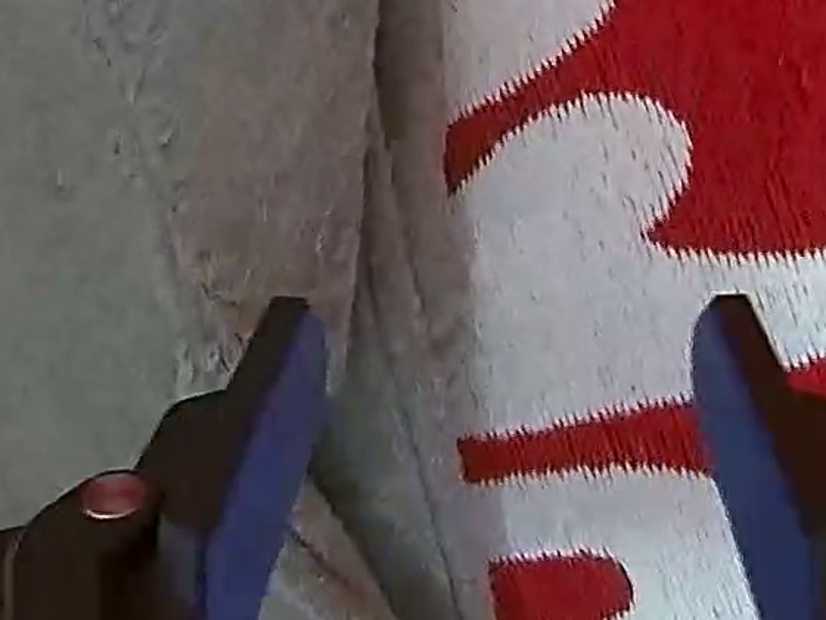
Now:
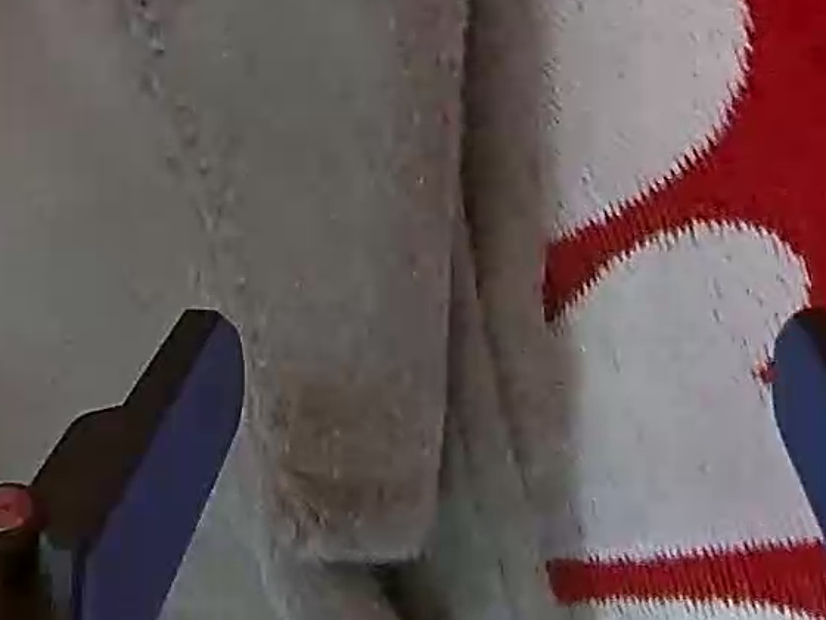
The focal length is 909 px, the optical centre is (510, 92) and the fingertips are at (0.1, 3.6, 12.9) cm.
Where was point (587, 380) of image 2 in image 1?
[486, 250]
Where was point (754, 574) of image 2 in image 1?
[649, 437]
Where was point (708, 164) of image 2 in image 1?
[597, 43]
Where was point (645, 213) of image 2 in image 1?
[538, 89]
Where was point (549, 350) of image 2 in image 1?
[452, 222]
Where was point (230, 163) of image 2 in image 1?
[158, 38]
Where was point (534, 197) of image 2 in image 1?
[439, 78]
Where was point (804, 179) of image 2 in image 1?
[684, 55]
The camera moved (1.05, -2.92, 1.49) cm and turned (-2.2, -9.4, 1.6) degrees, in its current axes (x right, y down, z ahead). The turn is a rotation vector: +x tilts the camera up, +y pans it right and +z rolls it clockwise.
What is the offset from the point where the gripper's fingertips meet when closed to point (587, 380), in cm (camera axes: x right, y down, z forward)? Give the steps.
In image 1: (486, 250)
Lens distortion: small
Without the rotation = (486, 250) rotated by (2.2, 9.4, -1.6) degrees = (640, 214)
Parallax in y = 214 - 380 = -166 px
Pixels from centre = 214 - 92 = 122 px
Depth = (focal length × move down - pixels from centre × move ahead) / parallax = (909 × (-2.92) - 122 × 1.49) / (-166) = (-2654.28 - 181.78) / (-166) = -2836.06 / (-166) = 17.1 cm
Right of the camera ≈ 1.5 cm
Down from the camera ≈ 5.6 cm
From the fingertips = (right, down, depth) - fingertips = (1.5, 5.6, 17.1) - (0.1, 3.6, 12.9) = (1.4, 2.0, 4.2) cm
Between the fingers? no
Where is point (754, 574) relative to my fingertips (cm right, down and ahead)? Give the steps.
In image 1: (649, 437)
Lens distortion: too large to triangulate
Depth by eye ≈ 14.4 cm
Right of the camera ≈ 4.4 cm
Down from the camera ≈ 8.8 cm
From the fingertips = (right, down, depth) - fingertips = (4.4, 8.8, 14.4) - (0.1, 3.6, 12.9) = (4.3, 5.2, 1.5) cm
Between the fingers? no
